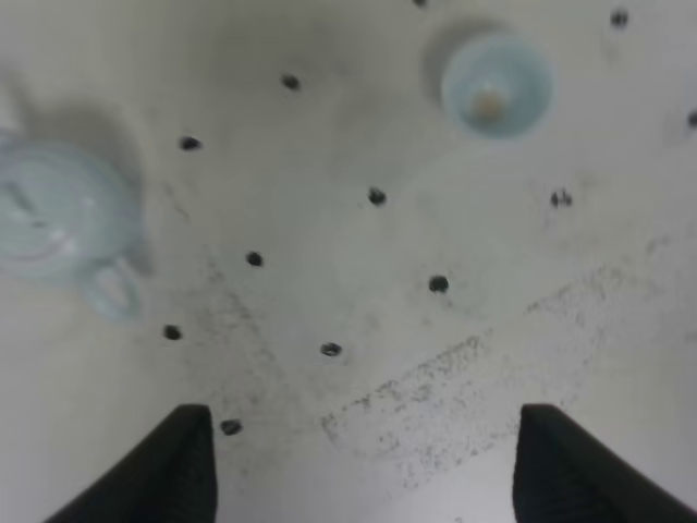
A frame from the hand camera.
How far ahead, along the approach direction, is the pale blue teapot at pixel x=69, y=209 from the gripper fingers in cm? 19.5
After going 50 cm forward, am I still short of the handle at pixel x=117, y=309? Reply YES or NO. NO.
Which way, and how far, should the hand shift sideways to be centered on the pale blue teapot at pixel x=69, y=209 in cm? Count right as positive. -13.5
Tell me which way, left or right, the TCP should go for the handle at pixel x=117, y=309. left
